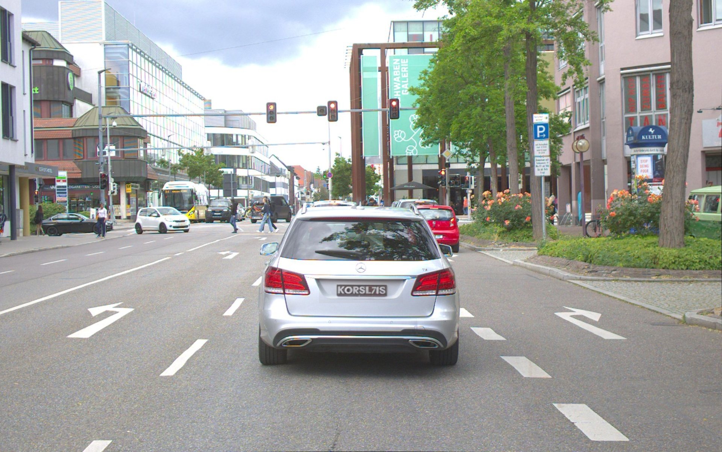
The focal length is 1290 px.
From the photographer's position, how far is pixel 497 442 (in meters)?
8.28

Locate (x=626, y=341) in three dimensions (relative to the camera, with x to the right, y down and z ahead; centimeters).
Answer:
(298, 132, 1435)

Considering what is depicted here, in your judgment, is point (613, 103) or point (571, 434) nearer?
point (571, 434)

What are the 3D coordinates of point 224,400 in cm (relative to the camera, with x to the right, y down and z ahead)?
(-105, 138, 1005)

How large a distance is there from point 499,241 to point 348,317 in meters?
31.8

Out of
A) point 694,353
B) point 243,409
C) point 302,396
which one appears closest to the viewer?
point 243,409

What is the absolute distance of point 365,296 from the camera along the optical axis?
425 inches

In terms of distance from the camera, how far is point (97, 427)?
878 cm

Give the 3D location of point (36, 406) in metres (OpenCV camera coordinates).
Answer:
(-2.44, 1.39, 9.77)

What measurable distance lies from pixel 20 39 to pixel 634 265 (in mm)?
38406

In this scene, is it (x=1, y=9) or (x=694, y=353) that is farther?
(x=1, y=9)

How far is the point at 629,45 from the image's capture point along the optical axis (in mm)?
58883

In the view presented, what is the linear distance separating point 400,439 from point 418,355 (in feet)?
8.08

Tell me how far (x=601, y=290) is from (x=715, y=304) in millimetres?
3612

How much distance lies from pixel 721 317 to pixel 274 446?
32.1 feet

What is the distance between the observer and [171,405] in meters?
9.69

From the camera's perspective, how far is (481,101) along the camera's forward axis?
2311 inches

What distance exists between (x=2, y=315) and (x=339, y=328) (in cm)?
788

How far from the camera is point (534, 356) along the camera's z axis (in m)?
13.0

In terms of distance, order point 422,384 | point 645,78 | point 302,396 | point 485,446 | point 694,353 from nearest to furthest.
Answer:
point 485,446, point 302,396, point 422,384, point 694,353, point 645,78

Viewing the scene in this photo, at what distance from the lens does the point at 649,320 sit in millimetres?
17321

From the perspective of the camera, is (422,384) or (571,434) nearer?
(571,434)

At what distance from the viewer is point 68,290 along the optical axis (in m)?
22.2
